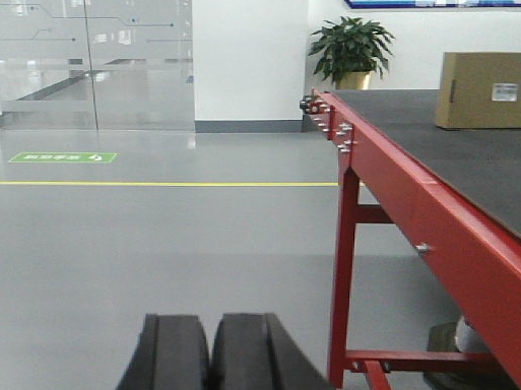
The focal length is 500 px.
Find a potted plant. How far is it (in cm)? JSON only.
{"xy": [349, 45], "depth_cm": 389.9}
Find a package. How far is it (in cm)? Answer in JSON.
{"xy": [483, 89], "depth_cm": 100.1}
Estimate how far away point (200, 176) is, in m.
3.208
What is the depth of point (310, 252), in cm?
219.1
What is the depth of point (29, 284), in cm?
195.7
